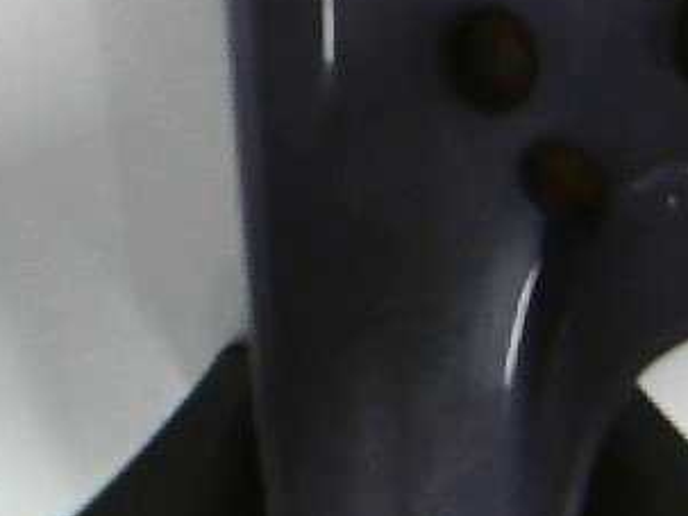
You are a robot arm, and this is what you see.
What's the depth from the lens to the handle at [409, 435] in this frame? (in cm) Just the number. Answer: 12.9
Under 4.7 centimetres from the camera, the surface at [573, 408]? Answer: No
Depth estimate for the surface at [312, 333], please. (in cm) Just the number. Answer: 12.5
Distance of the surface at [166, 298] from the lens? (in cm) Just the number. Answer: 13.5
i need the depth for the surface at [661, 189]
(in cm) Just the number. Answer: 11.7
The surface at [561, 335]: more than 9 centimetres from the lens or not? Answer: Yes
